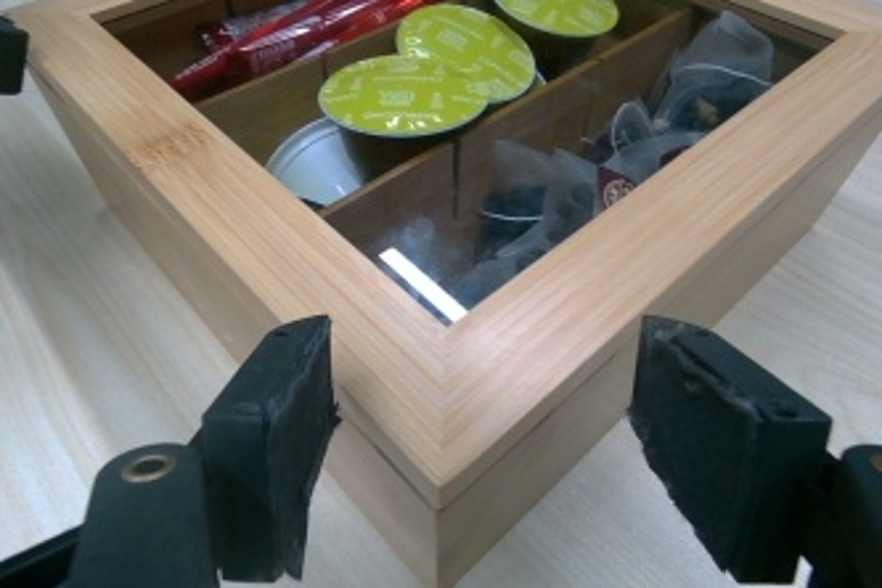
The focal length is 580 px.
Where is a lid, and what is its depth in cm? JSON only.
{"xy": [393, 96], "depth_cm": 17.4}
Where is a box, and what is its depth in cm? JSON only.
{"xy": [486, 395], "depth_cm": 10.6}
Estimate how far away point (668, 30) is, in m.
0.218
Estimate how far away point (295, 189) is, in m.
0.201
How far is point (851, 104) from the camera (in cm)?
16.5
